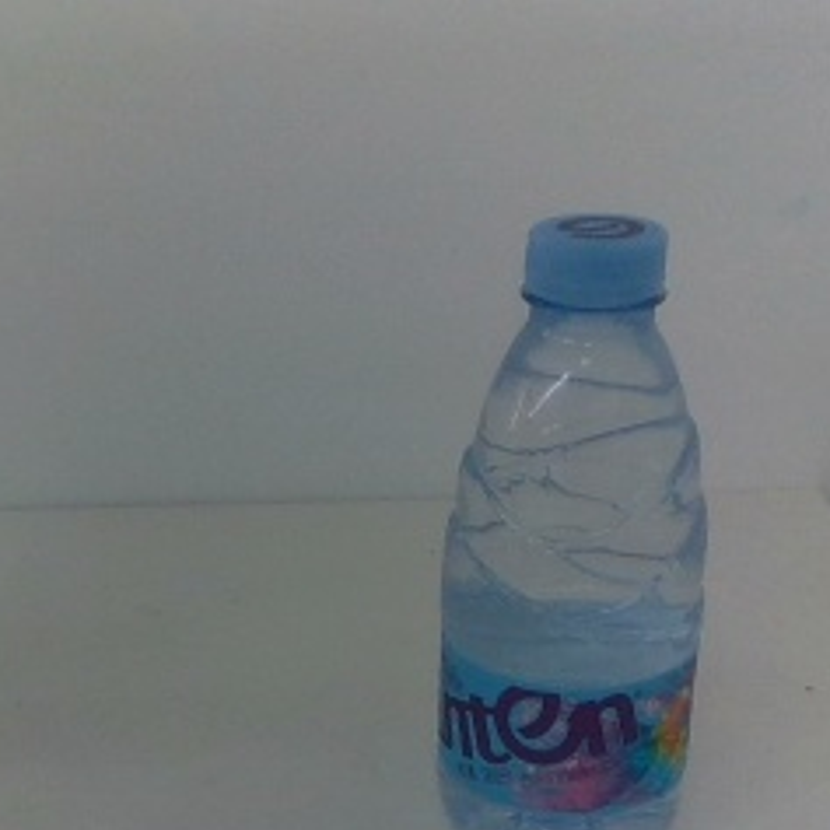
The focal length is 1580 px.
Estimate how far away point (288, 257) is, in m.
0.593
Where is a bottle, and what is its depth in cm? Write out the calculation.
Pixel: (576, 523)
Edge pixels: (445, 535), (700, 554)
Size in the image = sqrt((700 - 445)^2 + (554 - 535)^2) = 256 px
True size ≈ 6.0 cm
Distance from the camera = focal length * true size / size in the image = 1580 * 6.0 / 256 = 37.0 cm
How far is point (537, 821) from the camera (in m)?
0.400
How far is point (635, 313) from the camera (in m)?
0.349
